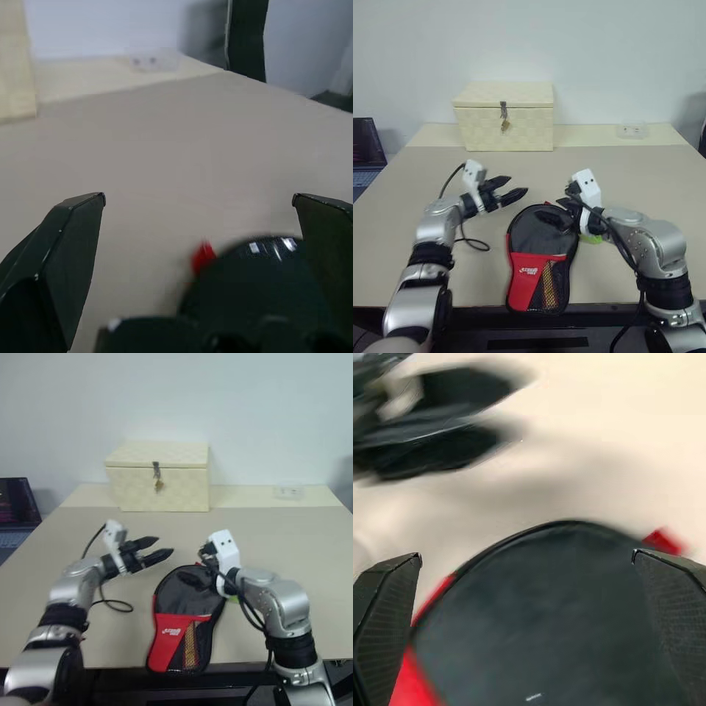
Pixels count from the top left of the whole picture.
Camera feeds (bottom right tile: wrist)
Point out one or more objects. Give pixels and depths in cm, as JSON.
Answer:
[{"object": "case", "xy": [562, 617], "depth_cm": 20.5}]

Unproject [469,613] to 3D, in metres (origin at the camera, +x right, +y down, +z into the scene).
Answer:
(-0.041, 0.057, 0.220)

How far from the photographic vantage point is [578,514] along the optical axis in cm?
25.8

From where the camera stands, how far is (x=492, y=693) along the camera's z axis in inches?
7.54

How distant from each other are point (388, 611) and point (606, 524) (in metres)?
0.199

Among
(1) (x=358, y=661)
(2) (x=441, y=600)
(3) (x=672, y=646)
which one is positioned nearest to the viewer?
(1) (x=358, y=661)

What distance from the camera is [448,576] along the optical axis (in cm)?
25.1

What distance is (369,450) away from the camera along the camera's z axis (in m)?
0.158

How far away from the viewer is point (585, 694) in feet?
0.578

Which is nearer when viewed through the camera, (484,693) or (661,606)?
(661,606)

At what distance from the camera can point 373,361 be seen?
16.3cm

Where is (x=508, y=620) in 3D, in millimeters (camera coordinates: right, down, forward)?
(-14, 59, 212)

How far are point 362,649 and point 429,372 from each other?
16.9cm

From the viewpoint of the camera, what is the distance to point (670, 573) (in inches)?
3.48

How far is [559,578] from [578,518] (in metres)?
0.056

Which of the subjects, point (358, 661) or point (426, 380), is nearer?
point (358, 661)

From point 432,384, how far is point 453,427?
46mm

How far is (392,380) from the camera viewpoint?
17.3 centimetres
